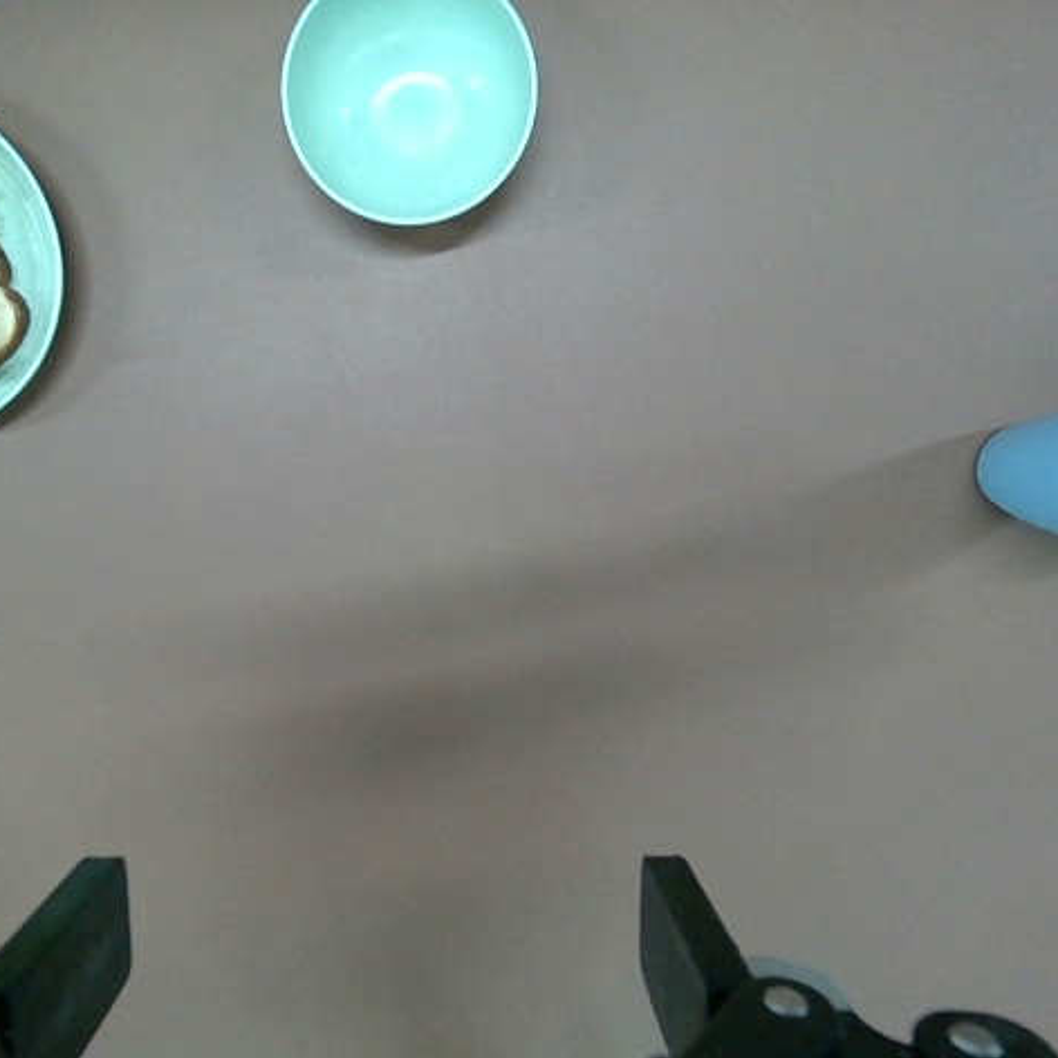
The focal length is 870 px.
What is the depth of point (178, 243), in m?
0.51
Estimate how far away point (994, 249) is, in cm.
51.1
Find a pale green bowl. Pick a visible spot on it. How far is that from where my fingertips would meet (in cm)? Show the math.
Where the fingertips would meet: at (387, 876), depth ≈ 16.4 cm
Pale green bowl: at (406, 95), depth ≈ 49.0 cm
Ahead = object depth − fingertip depth = 49.0 − 16.4 = 32.6 cm
Right of the fingertips ≈ -1.0 cm
Down from the fingertips ≈ -31.9 cm
Total distance = √(ahead² + right² + down²) = √(32.6² + (-1.0)² + (-31.9)²) = 45.6 cm
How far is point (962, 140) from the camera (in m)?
0.50
